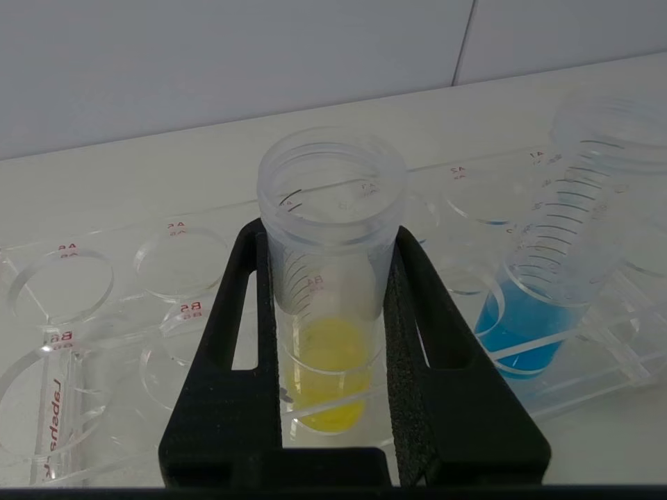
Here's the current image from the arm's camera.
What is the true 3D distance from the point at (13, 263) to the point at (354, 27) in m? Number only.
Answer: 0.258
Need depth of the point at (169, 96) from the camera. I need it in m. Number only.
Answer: 0.294
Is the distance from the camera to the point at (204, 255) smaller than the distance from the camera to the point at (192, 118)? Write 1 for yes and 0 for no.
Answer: 1
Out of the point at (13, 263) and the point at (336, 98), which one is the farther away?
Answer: point at (336, 98)
